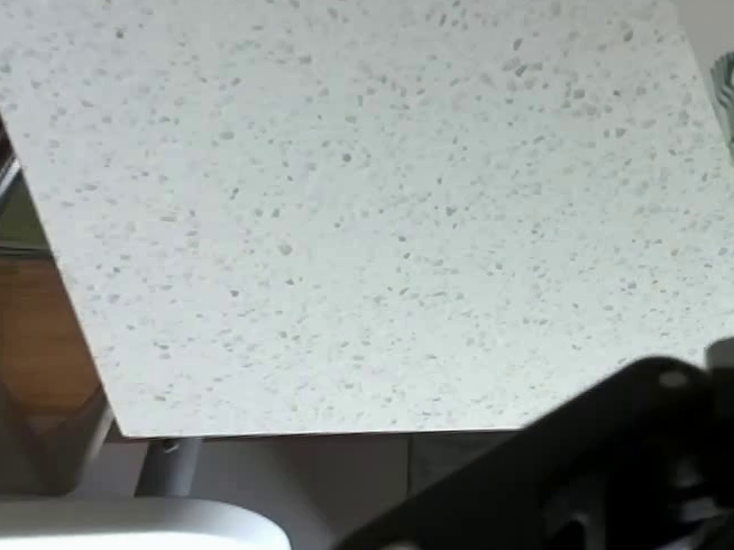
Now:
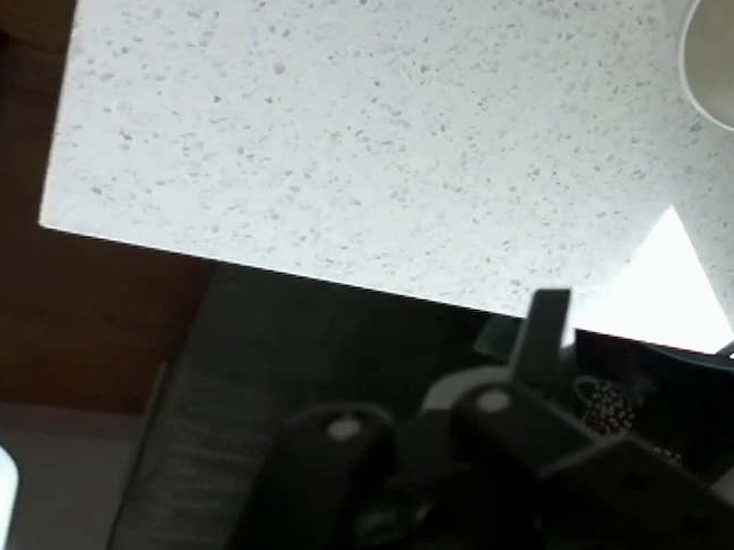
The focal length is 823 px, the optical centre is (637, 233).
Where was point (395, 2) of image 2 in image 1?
[386, 150]
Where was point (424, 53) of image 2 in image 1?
[444, 194]
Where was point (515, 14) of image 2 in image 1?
[540, 124]
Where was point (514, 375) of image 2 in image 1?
on the gripper
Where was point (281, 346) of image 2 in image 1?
hidden
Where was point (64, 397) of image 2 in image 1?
hidden
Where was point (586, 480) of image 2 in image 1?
on the gripper
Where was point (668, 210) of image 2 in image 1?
out of view
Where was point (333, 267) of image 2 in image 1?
[433, 419]
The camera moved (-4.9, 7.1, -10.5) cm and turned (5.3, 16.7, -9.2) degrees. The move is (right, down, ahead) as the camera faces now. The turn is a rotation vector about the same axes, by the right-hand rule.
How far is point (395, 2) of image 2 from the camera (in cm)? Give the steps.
Same point in image 1: (386, 150)
Lens distortion: small
With the camera's turn undone = (386, 150) rotated by (-5.3, -16.7, 9.2) degrees = (107, 155)
Shift in x = 107 - 395 = -288 px
Pixels from centre = 107 - 637 = -530 px
Depth = (focal length × move right - pixels from centre × move ahead) / shift = (823 × (-4.9) - (-530) × (-10.5)) / (-288) = (-4032.7 - 5565) / (-288) = -9597.7 / (-288) = 33.3 cm
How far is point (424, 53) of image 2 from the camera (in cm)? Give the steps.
Same point in image 1: (444, 194)
Lens distortion: small
With the camera's turn undone = (444, 194) rotated by (-5.3, -16.7, 9.2) degrees = (169, 215)
Shift in x = 169 - 424 = -255 px
Pixels from centre = 169 - 637 = -468 px
Depth = (focal length × move right - pixels from centre × move ahead) / shift = (823 × (-4.9) - (-468) × (-10.5)) / (-255) = (-4032.7 - 4914) / (-255) = -8946.7 / (-255) = 35.1 cm
